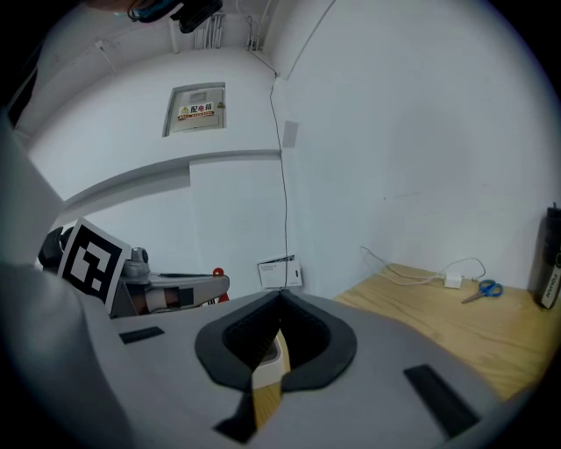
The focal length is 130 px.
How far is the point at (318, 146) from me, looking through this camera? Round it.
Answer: The camera is 68 cm from the point at (318, 146).
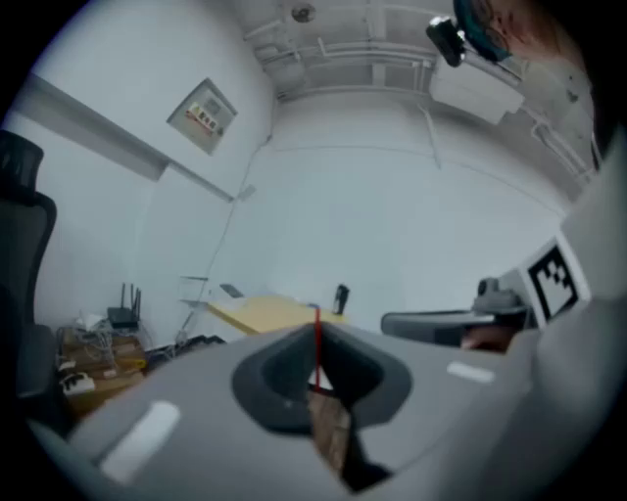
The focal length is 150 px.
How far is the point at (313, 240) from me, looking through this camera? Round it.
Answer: The camera is 111 cm from the point at (313, 240).
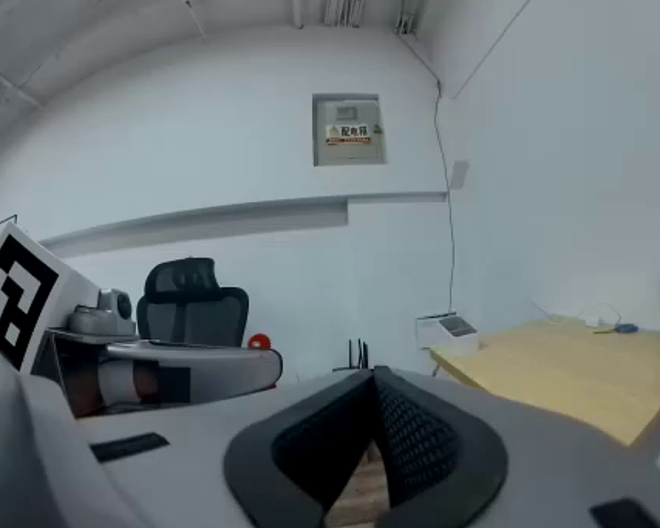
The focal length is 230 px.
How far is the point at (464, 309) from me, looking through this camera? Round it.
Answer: The camera is 133 cm from the point at (464, 309).
